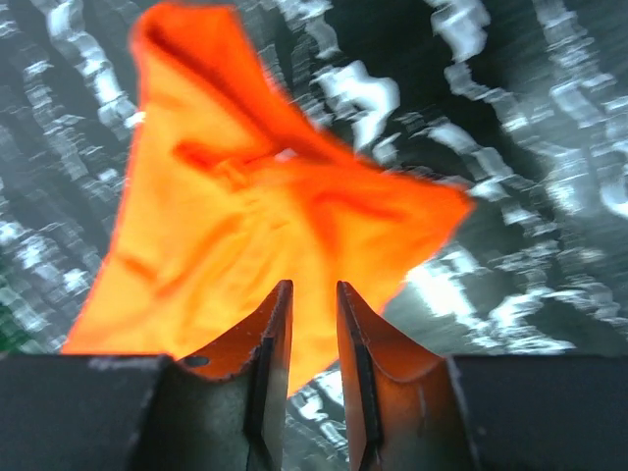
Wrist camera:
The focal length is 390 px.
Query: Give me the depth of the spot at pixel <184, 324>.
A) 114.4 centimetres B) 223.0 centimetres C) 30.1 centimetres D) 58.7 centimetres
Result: C
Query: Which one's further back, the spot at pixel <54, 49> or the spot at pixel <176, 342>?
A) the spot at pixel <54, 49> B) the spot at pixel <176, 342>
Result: B
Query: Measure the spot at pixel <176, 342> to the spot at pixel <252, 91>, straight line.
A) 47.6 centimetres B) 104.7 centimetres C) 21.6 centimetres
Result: C
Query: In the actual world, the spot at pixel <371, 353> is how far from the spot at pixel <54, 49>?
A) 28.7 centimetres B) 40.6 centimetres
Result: A
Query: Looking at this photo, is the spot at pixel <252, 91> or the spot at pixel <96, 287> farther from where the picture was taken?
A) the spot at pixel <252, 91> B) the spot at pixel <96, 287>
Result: B
